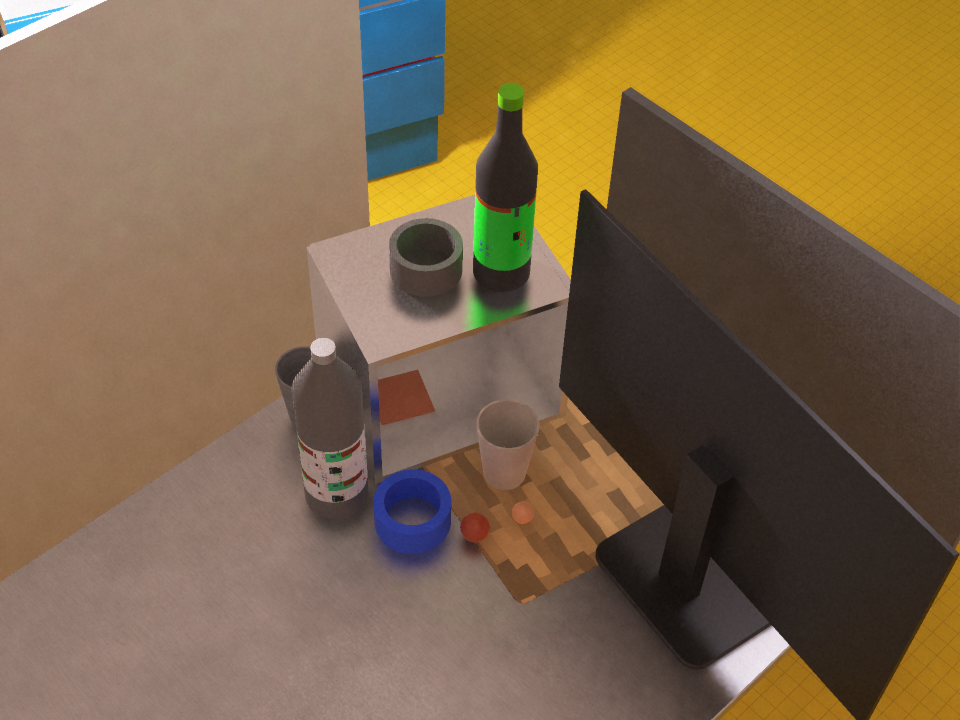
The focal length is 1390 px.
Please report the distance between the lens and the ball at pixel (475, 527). Looks like 1.85 m.
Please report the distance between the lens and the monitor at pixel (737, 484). Looks like 1.62 m.
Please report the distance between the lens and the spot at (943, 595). Looks like 2.54 m.
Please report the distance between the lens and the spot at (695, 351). Looks like 1.57 m.
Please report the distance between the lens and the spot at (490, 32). Looks like 3.57 m.
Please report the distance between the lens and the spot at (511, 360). Looks like 2.07 m.
